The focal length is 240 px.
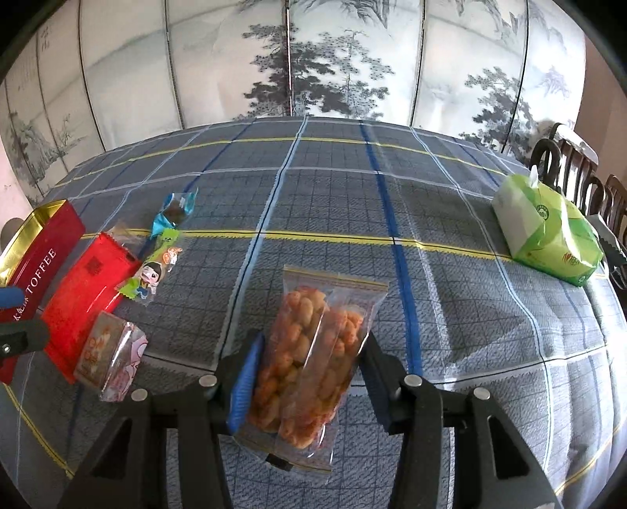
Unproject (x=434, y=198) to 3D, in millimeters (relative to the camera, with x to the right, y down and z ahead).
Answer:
(130, -76, 219)

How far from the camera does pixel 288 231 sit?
182 millimetres

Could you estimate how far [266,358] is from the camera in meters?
0.102

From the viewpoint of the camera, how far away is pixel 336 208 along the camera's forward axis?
20.2 cm

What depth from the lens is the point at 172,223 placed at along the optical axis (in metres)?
0.180

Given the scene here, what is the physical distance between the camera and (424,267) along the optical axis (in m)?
0.159

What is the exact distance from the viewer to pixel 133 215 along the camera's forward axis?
0.209 metres

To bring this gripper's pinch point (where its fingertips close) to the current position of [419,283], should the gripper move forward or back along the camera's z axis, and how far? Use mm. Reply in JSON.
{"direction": "forward", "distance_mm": 21}

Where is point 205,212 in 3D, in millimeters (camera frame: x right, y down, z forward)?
(-95, -54, 202)

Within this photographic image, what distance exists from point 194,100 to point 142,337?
1.024 metres

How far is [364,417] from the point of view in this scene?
9.9 cm

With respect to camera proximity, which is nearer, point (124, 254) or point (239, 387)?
point (239, 387)

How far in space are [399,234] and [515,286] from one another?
0.114 m

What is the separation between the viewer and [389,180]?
236 mm

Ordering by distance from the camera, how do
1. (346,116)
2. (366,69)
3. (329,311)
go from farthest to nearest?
(346,116) → (366,69) → (329,311)

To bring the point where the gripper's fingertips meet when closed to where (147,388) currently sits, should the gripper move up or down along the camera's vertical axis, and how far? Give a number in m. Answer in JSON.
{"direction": "down", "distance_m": 0.031}

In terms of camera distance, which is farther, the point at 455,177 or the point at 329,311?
the point at 455,177

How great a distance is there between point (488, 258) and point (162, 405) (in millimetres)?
236

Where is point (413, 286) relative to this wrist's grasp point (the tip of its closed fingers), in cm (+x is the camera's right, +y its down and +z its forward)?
(6.7, -2.6, 1.9)

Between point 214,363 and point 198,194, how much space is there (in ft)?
0.589

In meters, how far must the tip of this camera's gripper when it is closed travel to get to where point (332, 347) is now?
0.032

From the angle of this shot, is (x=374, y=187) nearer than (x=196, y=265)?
No

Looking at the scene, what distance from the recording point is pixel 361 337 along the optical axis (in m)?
0.101

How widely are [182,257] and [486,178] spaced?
0.397 metres

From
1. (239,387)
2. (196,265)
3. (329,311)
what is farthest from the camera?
(196,265)

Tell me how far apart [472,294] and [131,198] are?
0.370 metres

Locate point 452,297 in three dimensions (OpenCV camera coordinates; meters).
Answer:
(0.096, 0.018, 0.141)
